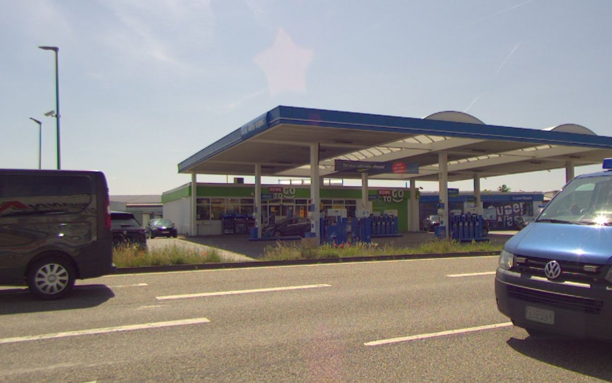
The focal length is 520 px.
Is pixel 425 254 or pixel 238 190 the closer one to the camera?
pixel 425 254

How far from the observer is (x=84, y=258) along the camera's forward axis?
823cm

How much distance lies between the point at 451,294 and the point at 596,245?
8.93ft

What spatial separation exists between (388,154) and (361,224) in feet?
14.0

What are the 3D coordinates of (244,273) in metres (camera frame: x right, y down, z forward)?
(-1.12, 1.44, 9.58)

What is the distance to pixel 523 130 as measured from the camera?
2597cm

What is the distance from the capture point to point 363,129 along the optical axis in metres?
25.1

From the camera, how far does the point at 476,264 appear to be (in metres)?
11.4

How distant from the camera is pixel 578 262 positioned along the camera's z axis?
560 centimetres

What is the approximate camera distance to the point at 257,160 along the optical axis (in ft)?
112

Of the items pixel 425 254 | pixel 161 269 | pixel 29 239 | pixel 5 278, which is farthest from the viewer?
pixel 425 254

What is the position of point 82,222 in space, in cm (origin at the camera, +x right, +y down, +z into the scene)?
(-347, 47, 824)

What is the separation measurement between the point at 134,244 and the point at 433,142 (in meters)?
23.2

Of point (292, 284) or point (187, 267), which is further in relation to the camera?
point (187, 267)

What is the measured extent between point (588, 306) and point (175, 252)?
886cm

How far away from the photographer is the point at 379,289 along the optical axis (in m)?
8.21

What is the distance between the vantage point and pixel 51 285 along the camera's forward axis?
8166 mm

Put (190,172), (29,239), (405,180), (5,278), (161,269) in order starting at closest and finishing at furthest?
1. (29,239)
2. (5,278)
3. (161,269)
4. (190,172)
5. (405,180)

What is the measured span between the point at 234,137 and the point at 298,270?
1856cm

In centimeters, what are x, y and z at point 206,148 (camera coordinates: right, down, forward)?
(-604, -251, 3209)

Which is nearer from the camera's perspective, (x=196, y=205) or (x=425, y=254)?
(x=425, y=254)

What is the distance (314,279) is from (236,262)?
2.88 metres

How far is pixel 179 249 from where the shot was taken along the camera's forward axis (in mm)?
12098
